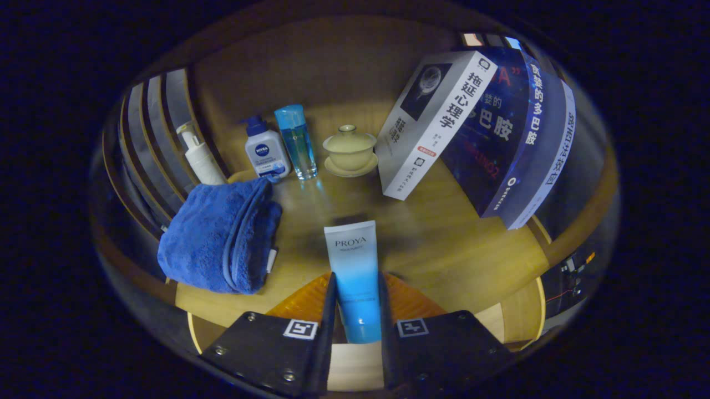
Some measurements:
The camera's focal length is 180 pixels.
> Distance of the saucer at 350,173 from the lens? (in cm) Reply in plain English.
It's about 27.1 cm away.
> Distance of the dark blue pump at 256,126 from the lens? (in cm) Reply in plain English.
It's about 21.9 cm away.
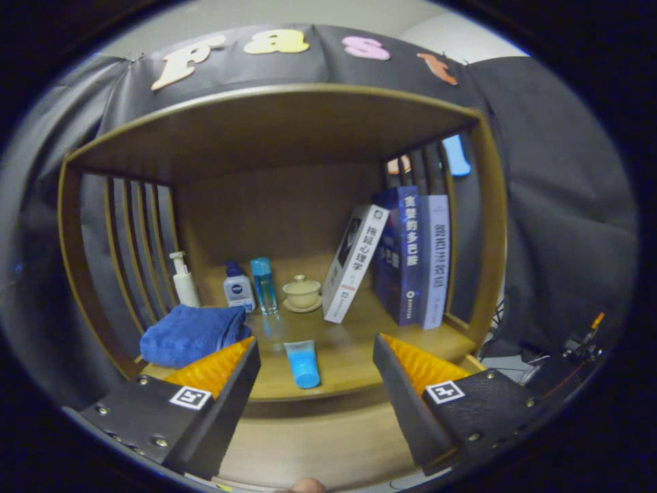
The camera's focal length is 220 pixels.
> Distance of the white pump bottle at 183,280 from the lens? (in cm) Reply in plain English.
It's about 39.3 cm away.
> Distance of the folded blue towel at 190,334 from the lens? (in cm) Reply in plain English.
It's about 26.5 cm away.
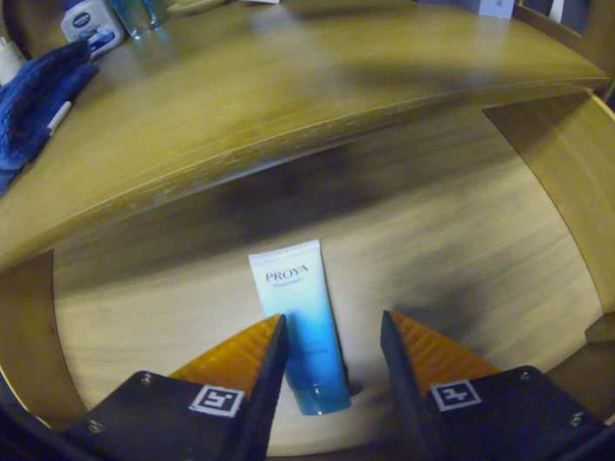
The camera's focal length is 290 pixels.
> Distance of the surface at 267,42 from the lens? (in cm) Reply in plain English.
It's about 12.1 cm away.
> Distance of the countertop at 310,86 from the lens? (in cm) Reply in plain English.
It's about 9.5 cm away.
